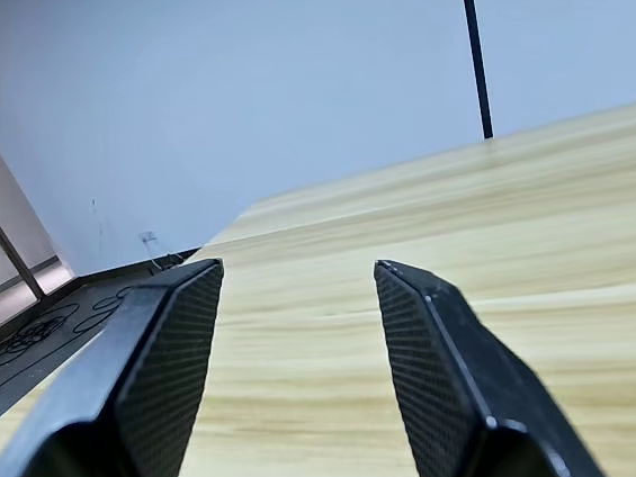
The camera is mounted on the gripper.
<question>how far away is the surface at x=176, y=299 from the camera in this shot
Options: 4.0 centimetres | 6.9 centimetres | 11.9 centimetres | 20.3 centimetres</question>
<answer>6.9 centimetres</answer>
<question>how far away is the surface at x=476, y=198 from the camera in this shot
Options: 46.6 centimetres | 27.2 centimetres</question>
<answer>46.6 centimetres</answer>
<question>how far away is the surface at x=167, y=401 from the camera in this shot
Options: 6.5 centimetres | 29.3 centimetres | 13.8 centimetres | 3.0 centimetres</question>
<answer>6.5 centimetres</answer>
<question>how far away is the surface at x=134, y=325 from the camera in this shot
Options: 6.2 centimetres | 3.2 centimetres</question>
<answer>6.2 centimetres</answer>
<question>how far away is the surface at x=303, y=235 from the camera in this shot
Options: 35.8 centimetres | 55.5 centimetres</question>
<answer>55.5 centimetres</answer>
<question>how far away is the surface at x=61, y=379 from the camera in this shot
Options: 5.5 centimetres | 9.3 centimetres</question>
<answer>5.5 centimetres</answer>
